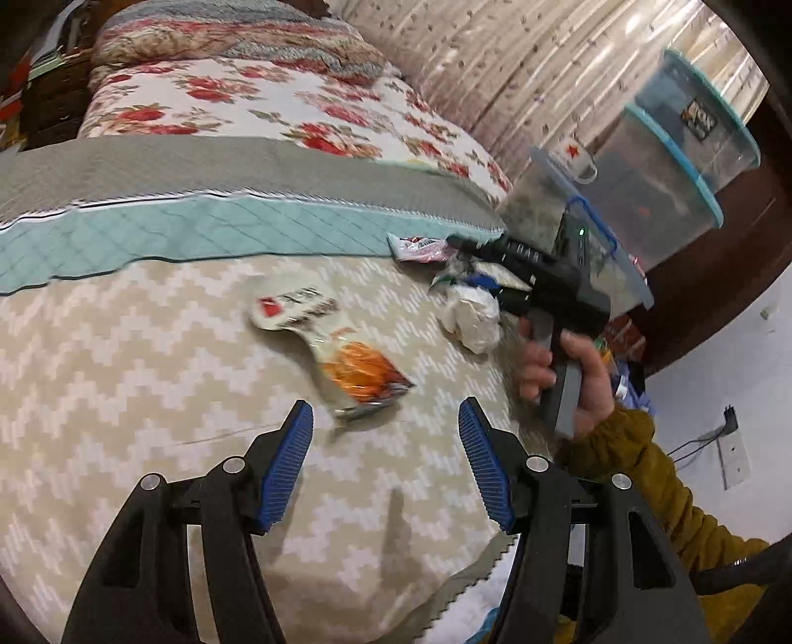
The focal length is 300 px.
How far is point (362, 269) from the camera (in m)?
0.28
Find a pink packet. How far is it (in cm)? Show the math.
Location: (419, 247)
Edge pixels: (389, 247), (454, 253)
Size in pixels = √((454 − 389)² + (253 − 247)²) = 65 px
Actual size ≈ 7.2 cm
Distance from the camera = focal length × actual size / size in pixels = 300 × 7.2 / 65 = 33.2 cm
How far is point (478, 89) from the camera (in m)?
1.07
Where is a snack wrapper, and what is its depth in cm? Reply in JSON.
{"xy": [342, 346], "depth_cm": 20.3}
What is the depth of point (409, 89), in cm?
120.2
